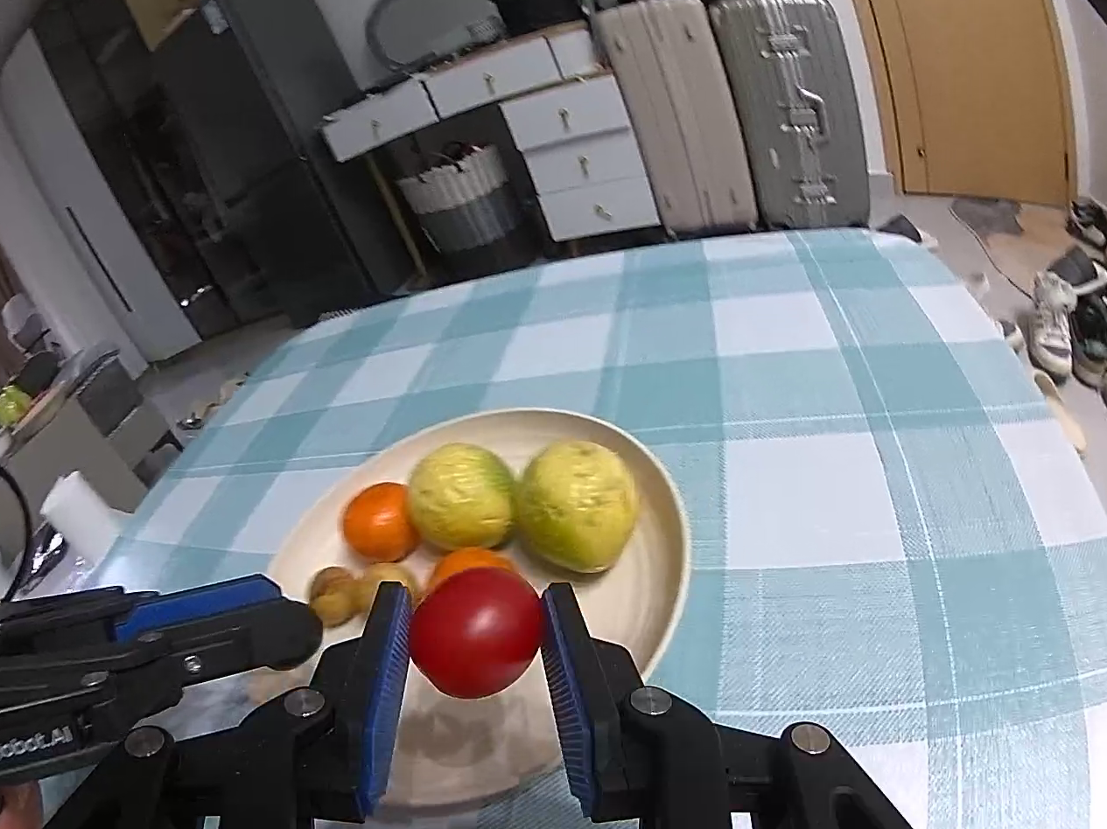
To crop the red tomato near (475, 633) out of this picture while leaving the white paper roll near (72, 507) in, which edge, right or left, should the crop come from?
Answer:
right
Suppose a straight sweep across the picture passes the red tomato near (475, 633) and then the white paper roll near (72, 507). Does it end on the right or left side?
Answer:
left
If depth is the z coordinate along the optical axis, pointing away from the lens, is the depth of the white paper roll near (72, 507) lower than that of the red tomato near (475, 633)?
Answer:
no
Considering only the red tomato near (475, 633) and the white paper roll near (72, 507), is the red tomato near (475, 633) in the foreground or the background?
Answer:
the foreground
